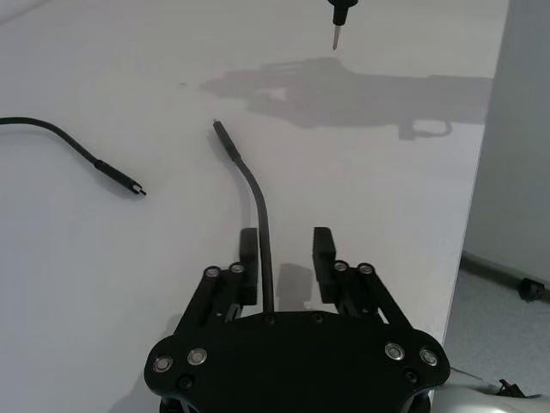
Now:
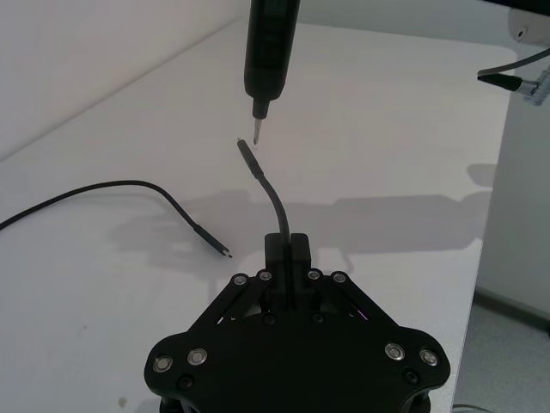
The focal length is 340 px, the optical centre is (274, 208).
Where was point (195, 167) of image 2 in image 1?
[107, 97]
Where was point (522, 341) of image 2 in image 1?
[494, 299]
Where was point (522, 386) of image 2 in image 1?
[491, 343]
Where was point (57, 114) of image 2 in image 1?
out of view
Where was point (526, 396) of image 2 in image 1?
[494, 352]
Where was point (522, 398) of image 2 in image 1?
[490, 355]
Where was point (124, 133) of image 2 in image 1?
[20, 58]
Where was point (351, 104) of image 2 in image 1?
[315, 24]
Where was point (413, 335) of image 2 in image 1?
on the gripper
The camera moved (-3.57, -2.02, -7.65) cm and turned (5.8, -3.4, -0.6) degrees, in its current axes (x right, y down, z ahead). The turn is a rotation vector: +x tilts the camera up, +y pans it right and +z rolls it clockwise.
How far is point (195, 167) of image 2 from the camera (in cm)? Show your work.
In image 1: (107, 97)
Lens distortion: small
With the camera's turn undone = (107, 97) rotated by (-5.8, 3.4, 0.6) degrees = (136, 135)
Shift in x = 136 − 195 = -59 px
Pixels from centre = 136 − 274 = -138 px
Depth = (focal length × move right − pixels from centre × move ahead) / shift = (340 × (-3.57) − (-138) × (-7.65)) / (-59) = (-1213.8 − 1055.7) / (-59) = -2269.5 / (-59) = 38.5 cm
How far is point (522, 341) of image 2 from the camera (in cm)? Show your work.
In image 1: (494, 299)
Lens distortion: small
With the camera's turn undone = (494, 299) rotated by (-5.8, 3.4, 0.6) degrees = (531, 345)
Shift in x = 531 − 522 = 9 px, too small to triangulate
Depth ≈ 94.7 cm
